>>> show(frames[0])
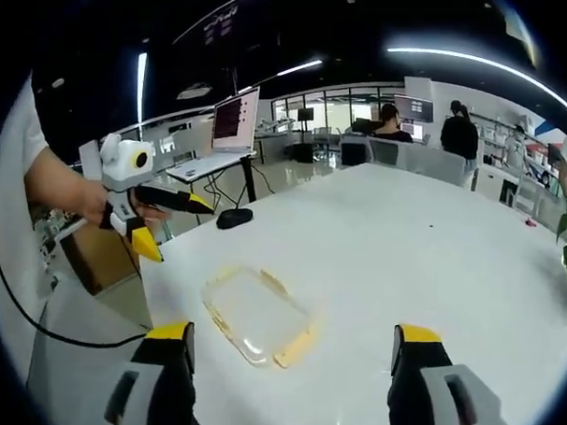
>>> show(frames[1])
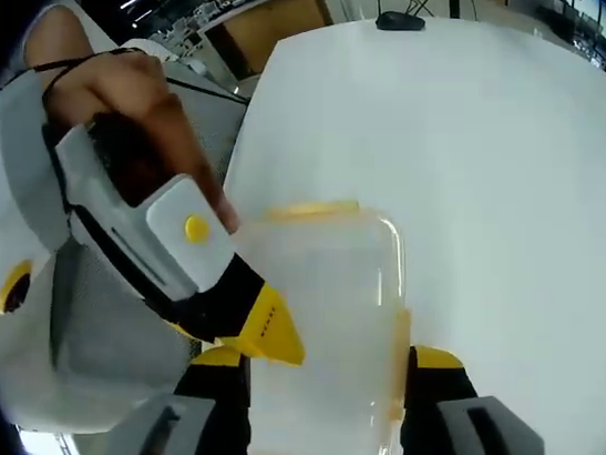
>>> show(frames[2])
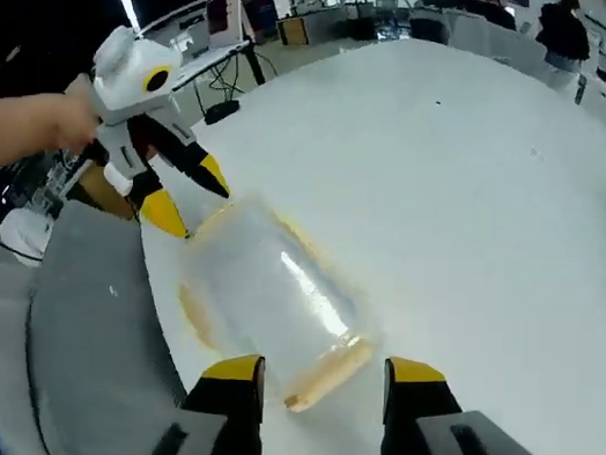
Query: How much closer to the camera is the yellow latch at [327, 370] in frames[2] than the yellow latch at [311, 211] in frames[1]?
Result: 5.1 cm
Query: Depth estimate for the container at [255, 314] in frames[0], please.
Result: 24.9 cm
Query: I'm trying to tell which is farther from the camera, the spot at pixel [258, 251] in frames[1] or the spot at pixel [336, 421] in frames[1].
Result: The spot at pixel [258, 251] in frames[1]
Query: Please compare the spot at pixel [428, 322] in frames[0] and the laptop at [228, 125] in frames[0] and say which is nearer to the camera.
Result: The spot at pixel [428, 322] in frames[0]
